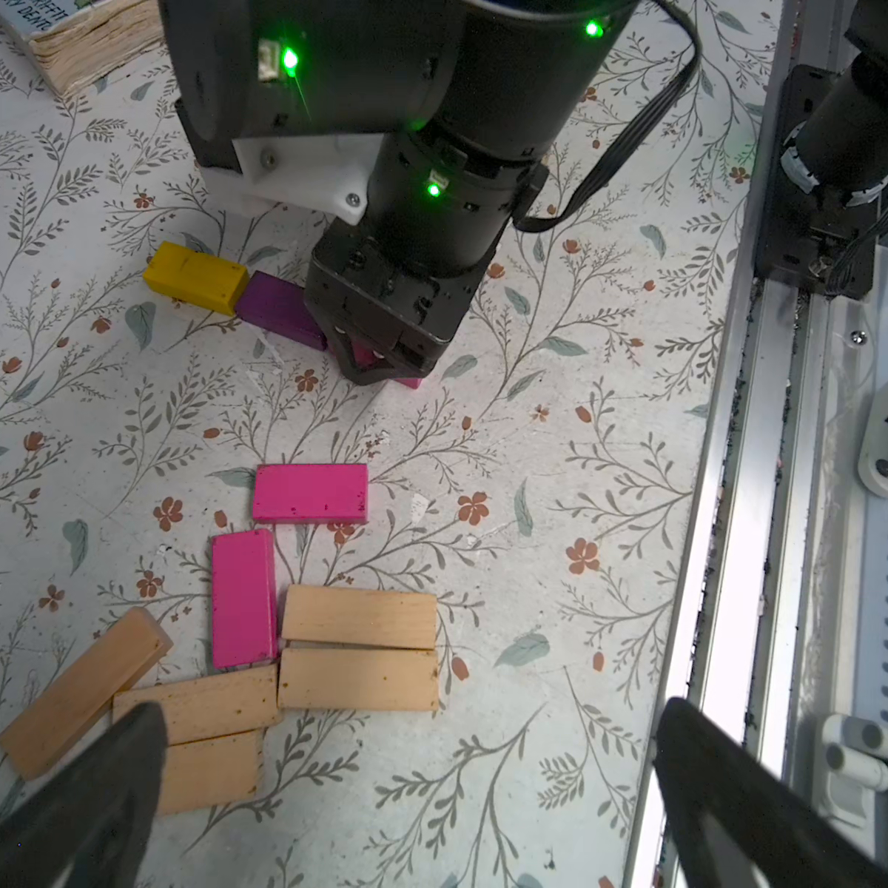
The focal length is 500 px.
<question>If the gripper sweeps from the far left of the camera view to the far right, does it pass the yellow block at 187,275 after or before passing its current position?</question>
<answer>Before</answer>
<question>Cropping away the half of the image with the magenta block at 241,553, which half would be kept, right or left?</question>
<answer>Right</answer>
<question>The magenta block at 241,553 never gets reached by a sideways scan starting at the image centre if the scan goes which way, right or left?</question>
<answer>Right</answer>
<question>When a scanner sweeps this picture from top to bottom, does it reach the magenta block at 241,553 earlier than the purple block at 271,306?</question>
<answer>No</answer>
